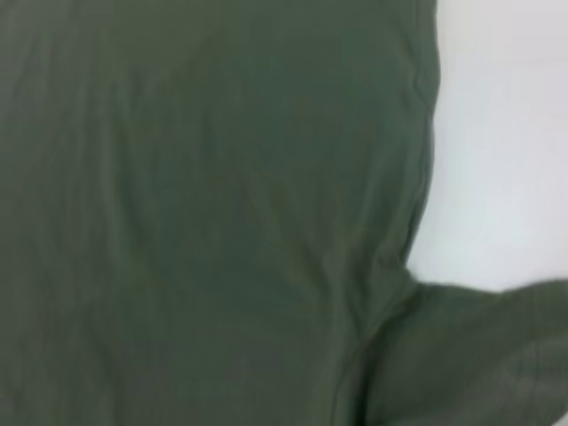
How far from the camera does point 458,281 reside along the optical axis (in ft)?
0.946

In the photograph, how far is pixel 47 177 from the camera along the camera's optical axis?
18.41 inches

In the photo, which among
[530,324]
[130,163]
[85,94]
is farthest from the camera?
[85,94]

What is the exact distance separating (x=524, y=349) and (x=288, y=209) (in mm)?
161

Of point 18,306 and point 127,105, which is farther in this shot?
point 127,105

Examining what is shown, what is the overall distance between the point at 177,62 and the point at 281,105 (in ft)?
0.430

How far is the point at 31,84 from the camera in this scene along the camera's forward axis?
554 mm

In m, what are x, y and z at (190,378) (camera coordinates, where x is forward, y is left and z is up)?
(0.315, 0.058, -0.096)

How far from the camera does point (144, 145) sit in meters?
0.442

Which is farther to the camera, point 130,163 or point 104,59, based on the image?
point 104,59

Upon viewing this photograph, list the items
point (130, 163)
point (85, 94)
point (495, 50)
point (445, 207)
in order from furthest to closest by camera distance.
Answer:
1. point (85, 94)
2. point (130, 163)
3. point (495, 50)
4. point (445, 207)

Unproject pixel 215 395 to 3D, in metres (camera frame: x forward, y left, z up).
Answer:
(0.305, 0.042, -0.102)

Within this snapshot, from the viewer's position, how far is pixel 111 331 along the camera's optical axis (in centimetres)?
35.5

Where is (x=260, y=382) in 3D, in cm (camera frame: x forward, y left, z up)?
(30.0, 1.6, -9.3)

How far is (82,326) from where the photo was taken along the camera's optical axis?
366 mm

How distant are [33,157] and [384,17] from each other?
329mm

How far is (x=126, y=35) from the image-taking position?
1.755 ft

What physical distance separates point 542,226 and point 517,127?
0.069 m

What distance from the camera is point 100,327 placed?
1.178 feet

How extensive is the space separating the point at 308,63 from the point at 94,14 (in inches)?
11.33

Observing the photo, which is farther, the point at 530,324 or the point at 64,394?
the point at 64,394

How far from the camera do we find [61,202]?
0.443 m

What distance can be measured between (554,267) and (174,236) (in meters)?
0.239
